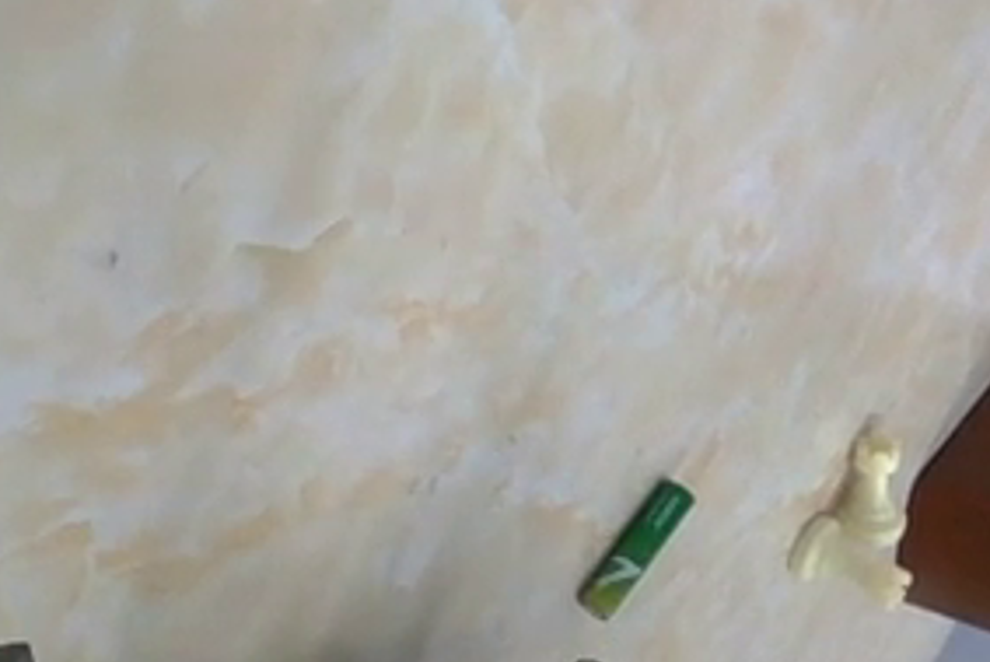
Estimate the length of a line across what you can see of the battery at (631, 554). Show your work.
Physical size ≈ 4.3 cm
Opposite edges: (590, 612), (680, 488)
Apparent size = √((680 − 590)² + (612 − 488)²) = 153 px
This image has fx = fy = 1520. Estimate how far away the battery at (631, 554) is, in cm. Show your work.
Distance = focal length × physical size ÷ apparent size = 1520 × 4.3 ÷ 153 = 42.7 cm
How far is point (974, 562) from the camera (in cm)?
61.6
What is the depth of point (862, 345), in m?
0.496
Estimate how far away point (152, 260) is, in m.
0.240
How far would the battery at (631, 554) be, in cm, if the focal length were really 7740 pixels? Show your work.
Distance = focal length × physical size ÷ apparent size = 7740 × 4.3 ÷ 153 = 217.5 cm
